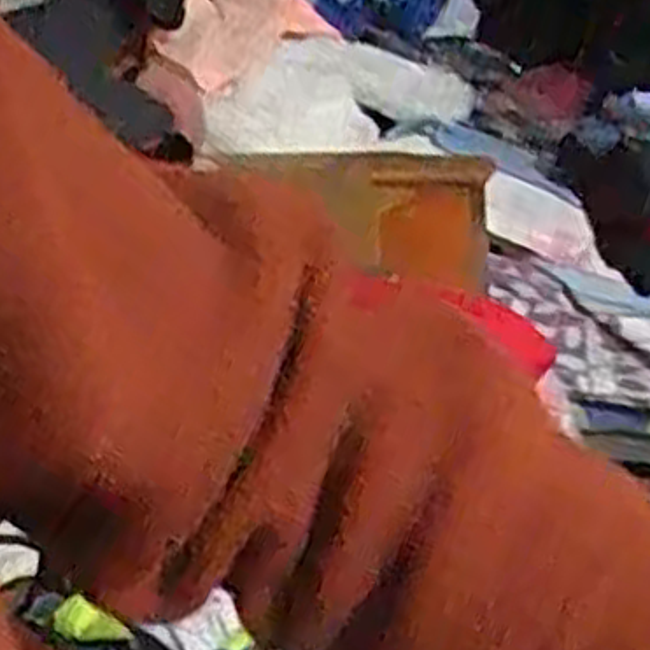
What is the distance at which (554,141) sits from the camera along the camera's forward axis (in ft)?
4.320

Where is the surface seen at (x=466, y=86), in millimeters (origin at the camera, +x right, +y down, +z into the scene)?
(162, -272, 1364)

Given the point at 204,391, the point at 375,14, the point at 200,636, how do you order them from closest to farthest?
1. the point at 204,391
2. the point at 200,636
3. the point at 375,14

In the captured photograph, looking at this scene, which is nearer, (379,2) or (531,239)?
(531,239)

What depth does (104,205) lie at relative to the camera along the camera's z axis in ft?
0.920

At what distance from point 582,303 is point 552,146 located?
0.213 metres

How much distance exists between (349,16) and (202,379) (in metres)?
1.353

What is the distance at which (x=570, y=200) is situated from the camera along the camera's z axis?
1.295m

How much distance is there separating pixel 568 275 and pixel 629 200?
16.7 cm

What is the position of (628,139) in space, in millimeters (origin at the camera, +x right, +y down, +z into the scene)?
(313, -191, 1226)

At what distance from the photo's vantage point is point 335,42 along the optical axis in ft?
4.207

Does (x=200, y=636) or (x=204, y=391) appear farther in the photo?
(x=200, y=636)

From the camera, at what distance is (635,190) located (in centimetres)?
129.0

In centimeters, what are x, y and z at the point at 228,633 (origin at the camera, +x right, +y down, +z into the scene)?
(-4.9, 15.7, 59.8)

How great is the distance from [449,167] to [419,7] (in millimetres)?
563

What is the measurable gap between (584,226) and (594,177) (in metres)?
0.065

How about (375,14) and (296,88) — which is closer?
(296,88)

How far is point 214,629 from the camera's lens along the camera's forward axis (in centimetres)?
59.8

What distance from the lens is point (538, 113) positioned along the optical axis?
4.308 ft

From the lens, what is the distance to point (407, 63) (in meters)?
1.373

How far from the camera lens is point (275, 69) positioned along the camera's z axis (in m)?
1.354

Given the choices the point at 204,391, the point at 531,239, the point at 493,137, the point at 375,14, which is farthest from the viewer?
the point at 375,14

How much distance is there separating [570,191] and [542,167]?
0.050 metres
